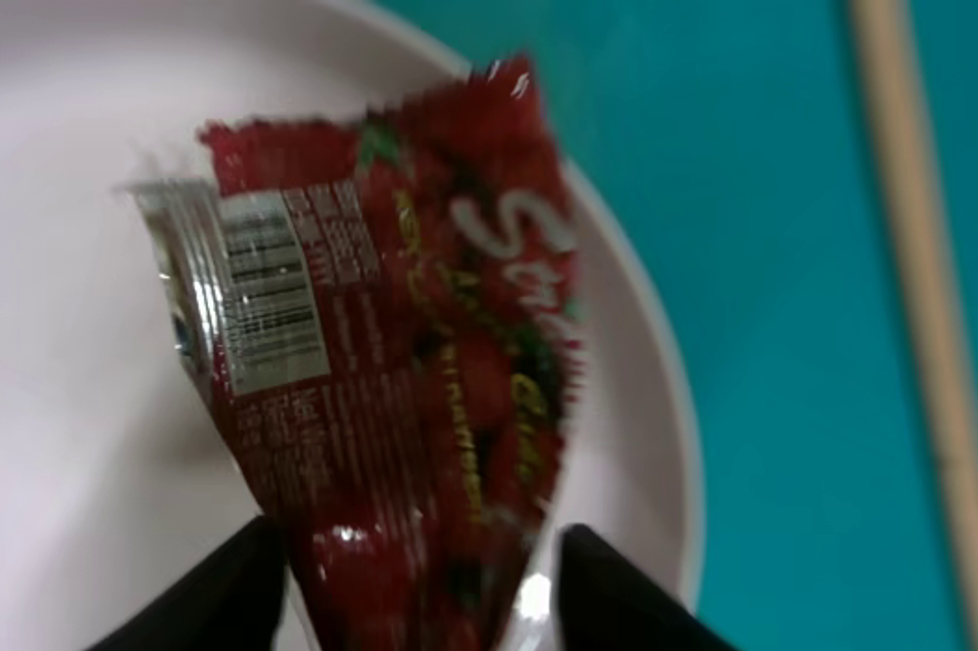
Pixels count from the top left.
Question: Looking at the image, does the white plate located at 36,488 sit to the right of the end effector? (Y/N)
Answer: N

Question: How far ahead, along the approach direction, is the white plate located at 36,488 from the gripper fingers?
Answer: about 2.3 cm

